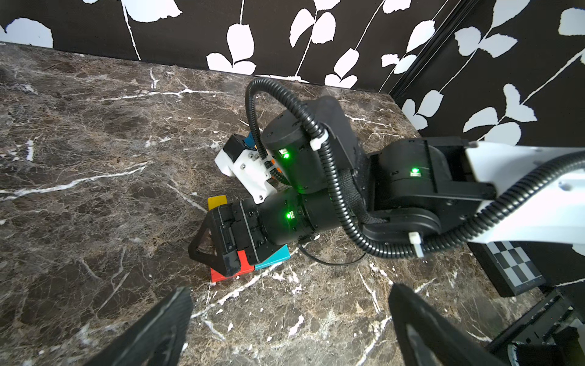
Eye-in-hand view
The surface at column 214, row 336 lies at roughly 25.8cm from the camera.
Measured point to point, the surface at column 60, row 52 and the surface at column 479, row 185 are 69.9cm apart.
Comparing the surface at column 60, row 52 with the surface at column 168, row 342, the nearer to the camera is the surface at column 168, row 342.
From the viewpoint of this photo, the surface at column 61, row 94 is 36.7cm away.
